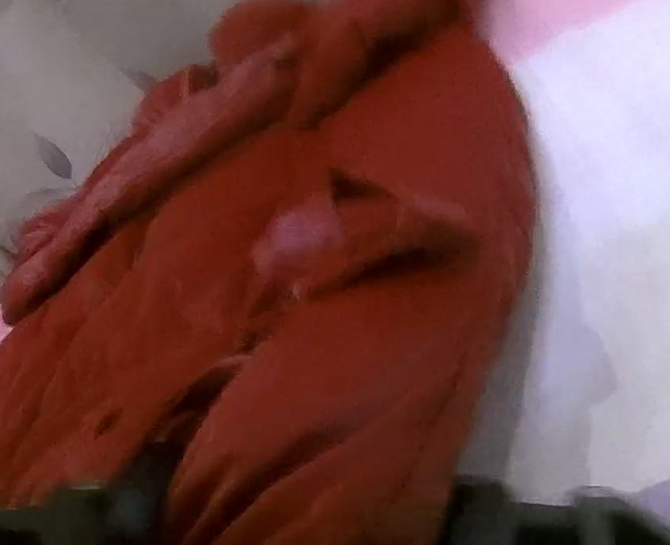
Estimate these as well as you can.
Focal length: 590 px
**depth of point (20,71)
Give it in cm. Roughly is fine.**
67

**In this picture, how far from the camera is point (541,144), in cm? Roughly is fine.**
24

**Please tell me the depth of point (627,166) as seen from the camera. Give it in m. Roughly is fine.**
0.20

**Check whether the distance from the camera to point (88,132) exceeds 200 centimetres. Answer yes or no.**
no

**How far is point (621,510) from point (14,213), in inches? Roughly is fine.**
38

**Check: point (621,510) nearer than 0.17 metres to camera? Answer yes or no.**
yes

